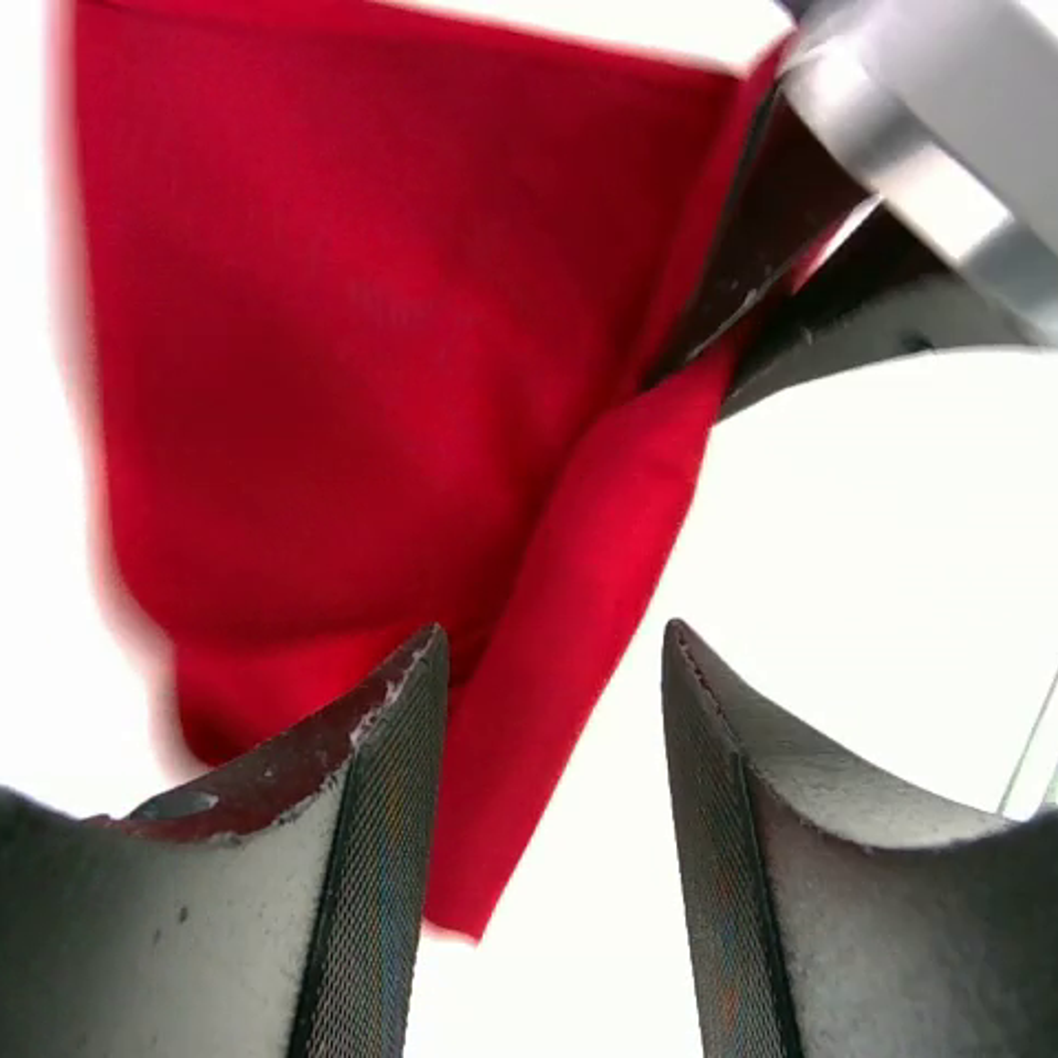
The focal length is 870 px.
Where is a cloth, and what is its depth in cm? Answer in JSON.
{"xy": [395, 241], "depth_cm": 22.4}
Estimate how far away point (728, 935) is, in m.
0.087
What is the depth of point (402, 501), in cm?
21.1
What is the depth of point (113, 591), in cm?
18.0
